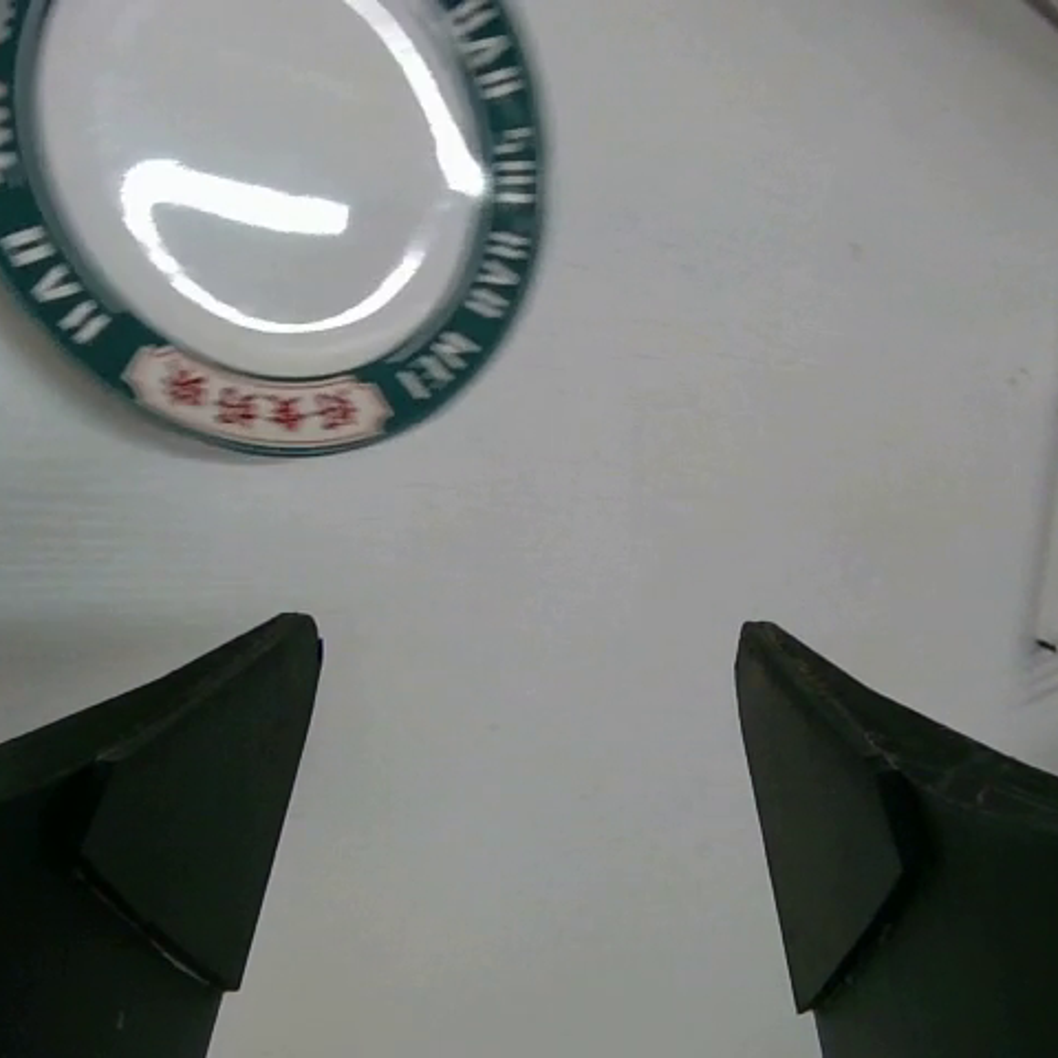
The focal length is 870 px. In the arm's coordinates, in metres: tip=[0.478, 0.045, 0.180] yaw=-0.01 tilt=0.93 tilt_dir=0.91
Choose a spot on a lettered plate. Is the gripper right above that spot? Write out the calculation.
Lettered plate: pixel (265, 210)
Where the gripper would land: (216, 510)
Gap right in the picture ≈ 0.021 m
Gap up in the picture ≈ 0.093 m
Picture right, in the arm's axes = (cos(yaw), sin(yaw)) = (cos(-0.01), sin(-0.01)) = (1.000, -0.010)
Picture up, in the arm's axes = (-sin(yaw), cos(yaw)) = (0.010, 1.000)
Move = gap right · picture right + gap up · picture up = 0.021 · (1.000, -0.010) + 0.093 · (0.010, 1.000) = (0.022, 0.093) m
Goal = tip + move = (0.478, 0.045) + (0.022, 0.093) = (0.500, 0.138) m
Length of the move = √(0.022² + 0.093²) = 0.096 m
Lined up (within 0.02 m)? 0.096 ≥ 0.02, so no
